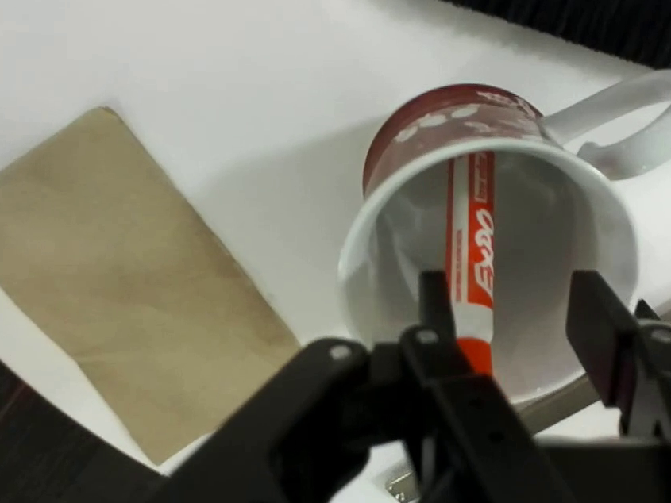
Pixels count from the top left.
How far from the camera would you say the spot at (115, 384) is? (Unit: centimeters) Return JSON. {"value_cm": 30.8}
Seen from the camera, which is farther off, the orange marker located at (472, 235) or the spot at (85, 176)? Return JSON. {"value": "spot at (85, 176)"}
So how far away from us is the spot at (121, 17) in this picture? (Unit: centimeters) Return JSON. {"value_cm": 23.6}
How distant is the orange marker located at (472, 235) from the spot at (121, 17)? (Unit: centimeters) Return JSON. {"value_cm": 16.2}
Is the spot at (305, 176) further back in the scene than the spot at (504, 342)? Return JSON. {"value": true}
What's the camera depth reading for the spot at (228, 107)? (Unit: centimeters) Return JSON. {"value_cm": 24.7}
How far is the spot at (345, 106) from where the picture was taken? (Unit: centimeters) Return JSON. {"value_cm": 24.2}
